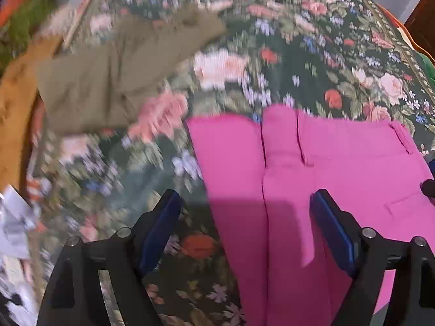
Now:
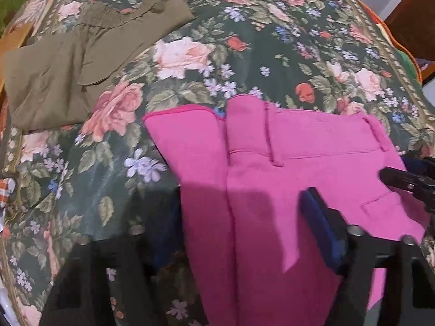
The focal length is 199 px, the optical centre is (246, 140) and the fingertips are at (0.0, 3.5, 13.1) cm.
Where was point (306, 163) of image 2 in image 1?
[335, 164]
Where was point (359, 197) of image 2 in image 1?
[385, 198]
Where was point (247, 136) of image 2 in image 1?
[281, 142]
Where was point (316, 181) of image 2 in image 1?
[343, 181]
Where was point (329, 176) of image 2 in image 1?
[357, 177]
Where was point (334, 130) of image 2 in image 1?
[361, 136]
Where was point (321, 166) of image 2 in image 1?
[349, 168]
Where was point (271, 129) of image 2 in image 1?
[302, 135]
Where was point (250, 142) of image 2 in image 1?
[284, 147]
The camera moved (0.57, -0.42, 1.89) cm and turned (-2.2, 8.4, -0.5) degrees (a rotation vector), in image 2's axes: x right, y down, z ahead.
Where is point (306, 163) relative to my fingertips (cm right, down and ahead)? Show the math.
In image 1: (335, 164)
Lens distortion: small
Without the rotation = (335, 164) rotated by (2.2, -8.4, 0.5) degrees = (301, 156)
Parallax in y = 156 − 163 = -7 px, too small to triangulate
Depth by eye ≈ 13.3 cm
Right of the camera ≈ 4.2 cm
Down from the camera ≈ 1.6 cm
From the fingertips = (right, down, depth) − fingertips = (4.2, 1.6, 13.3) − (0.0, 3.5, 13.1) = (4.2, -1.9, 0.2) cm
If I closed now, would that point be between the fingertips? maybe
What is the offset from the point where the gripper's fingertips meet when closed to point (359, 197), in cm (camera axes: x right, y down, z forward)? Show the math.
In image 1: (385, 198)
Lens distortion: too large to triangulate
Depth by eye ≈ 13.3 cm
Right of the camera ≈ 8.9 cm
Down from the camera ≈ 4.5 cm
From the fingertips = (right, down, depth) − fingertips = (8.9, 4.5, 13.3) − (0.0, 3.5, 13.1) = (8.9, 1.0, 0.2) cm
If I closed now, would that point be between the fingertips? no
